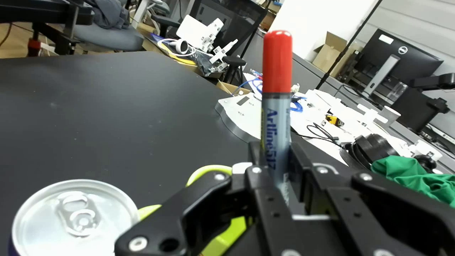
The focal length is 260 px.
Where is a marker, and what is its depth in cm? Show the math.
Pixel: (277, 59)
Opposite edges: (261, 116), (289, 117)
Size in the image = √((289 - 261)² + (117 - 116)²) = 28 px
Physical size ≈ 1.6 cm
Depth = focal length × physical size / size in the image = 260 × 1.6 / 28 = 14.9 cm
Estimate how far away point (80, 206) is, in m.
0.12
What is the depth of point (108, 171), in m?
0.29
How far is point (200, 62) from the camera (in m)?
1.61
